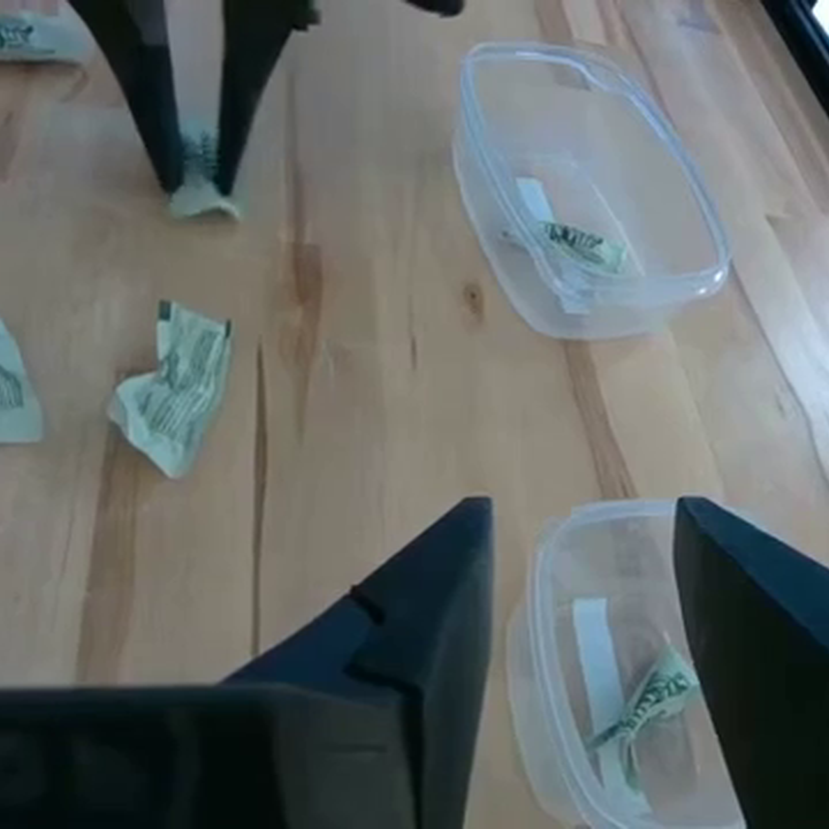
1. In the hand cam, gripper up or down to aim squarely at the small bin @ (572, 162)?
up
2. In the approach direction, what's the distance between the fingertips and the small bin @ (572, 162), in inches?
12.0
